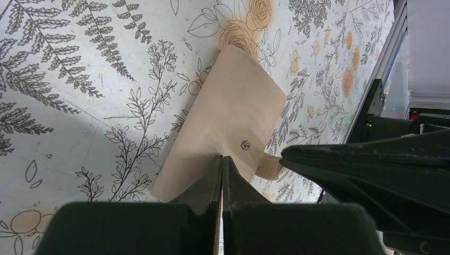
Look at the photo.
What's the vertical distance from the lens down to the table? 12.3 cm
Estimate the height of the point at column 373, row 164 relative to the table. 9.4 cm
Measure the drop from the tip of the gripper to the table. 1.6 cm
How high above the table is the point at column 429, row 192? 11.6 cm
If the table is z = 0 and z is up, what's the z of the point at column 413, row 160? 10.8 cm
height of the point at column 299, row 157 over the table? 6.0 cm
